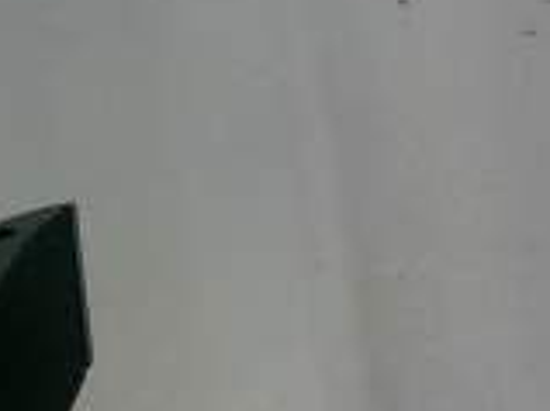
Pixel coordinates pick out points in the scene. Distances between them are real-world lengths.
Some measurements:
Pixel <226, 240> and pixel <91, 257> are 4.5 cm apart.
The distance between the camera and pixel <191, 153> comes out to 24.6 cm.
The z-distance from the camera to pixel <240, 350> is 25.1 cm.
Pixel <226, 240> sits 24.8 cm from the camera.
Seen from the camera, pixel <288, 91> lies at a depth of 24.2 cm.
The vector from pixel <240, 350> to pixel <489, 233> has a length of 9.1 cm.
